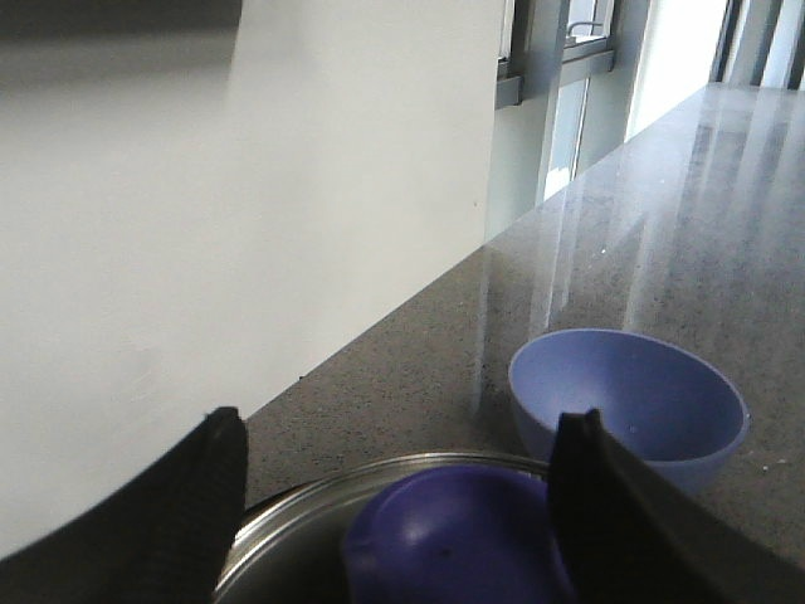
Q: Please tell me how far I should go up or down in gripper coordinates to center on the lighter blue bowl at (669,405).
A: 0.18 m down
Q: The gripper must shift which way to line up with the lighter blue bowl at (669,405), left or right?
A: right
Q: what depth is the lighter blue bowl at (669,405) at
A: approximately 0.46 m
